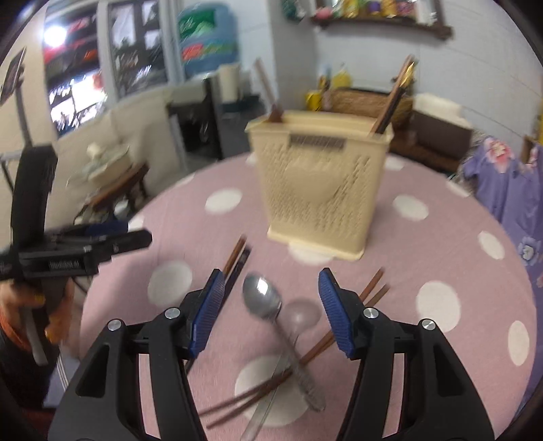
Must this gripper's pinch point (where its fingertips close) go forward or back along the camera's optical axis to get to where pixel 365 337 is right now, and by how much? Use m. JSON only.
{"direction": "back", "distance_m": 0.064}

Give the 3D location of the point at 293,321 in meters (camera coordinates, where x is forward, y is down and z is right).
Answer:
(0.190, 0.102, 0.022)

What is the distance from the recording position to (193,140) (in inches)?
39.42

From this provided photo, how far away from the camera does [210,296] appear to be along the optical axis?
91mm

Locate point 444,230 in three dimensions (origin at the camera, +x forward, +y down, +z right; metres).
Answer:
(0.253, 0.018, 0.282)

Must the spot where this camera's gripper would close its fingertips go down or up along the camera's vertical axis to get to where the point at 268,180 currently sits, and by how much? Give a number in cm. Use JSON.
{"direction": "up", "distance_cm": 8.0}

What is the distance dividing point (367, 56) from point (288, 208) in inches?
43.20

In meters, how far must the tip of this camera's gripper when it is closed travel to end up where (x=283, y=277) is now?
0.110

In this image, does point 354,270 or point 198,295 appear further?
point 354,270

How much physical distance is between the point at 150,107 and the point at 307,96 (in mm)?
832

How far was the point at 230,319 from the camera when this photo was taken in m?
0.198

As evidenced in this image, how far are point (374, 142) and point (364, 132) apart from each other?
68 mm

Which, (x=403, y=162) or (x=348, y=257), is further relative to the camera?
(x=403, y=162)

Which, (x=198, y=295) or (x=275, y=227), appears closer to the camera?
(x=198, y=295)

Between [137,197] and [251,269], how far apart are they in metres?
0.585

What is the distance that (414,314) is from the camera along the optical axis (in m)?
0.169

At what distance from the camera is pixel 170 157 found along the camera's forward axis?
40.84 inches

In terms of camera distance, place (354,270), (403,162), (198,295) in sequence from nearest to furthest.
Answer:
(198,295) < (354,270) < (403,162)

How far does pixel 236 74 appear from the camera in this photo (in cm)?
68.9

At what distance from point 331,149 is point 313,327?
6.60 inches

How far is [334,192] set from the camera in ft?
0.649

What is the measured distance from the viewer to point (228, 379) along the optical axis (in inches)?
5.74

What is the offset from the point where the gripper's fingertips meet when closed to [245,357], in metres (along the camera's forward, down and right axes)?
(0.034, 0.093, -0.025)

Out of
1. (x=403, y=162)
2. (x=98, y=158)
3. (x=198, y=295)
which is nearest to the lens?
(x=198, y=295)

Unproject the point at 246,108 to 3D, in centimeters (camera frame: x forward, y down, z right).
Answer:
(81.1, -48.1, -10.7)

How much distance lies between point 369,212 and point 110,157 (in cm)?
82.9

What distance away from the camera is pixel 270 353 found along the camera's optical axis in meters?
0.165
